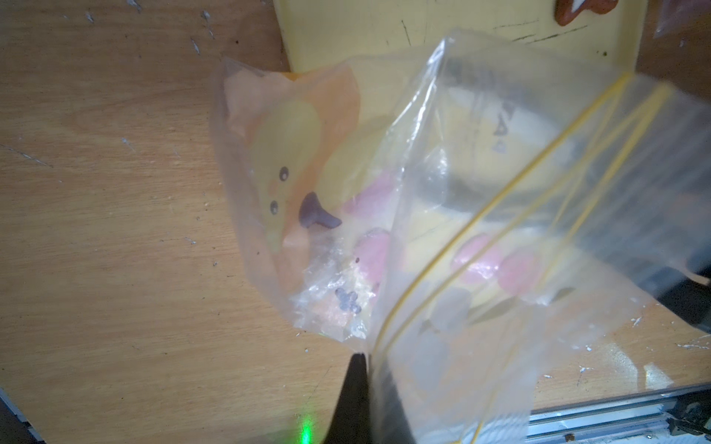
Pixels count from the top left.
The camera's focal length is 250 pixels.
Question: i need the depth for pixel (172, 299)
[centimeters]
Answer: The depth is 20.2 cm.

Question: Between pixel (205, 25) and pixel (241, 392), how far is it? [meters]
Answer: Roughly 0.287 m.

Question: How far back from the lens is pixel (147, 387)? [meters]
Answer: It's about 0.232 m away.

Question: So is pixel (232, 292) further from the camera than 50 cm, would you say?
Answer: no

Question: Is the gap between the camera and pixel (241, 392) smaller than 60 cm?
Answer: yes

